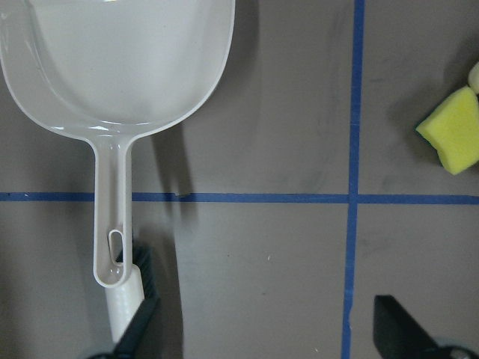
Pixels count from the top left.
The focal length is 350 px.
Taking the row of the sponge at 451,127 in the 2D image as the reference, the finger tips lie below it.
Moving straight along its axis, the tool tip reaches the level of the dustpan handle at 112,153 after 157 millimetres.
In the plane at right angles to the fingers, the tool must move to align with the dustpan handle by 128 millimetres to the left and 66 millimetres up.
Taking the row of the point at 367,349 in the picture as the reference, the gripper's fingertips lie above it.
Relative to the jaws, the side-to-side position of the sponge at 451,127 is 179 millimetres to the right.
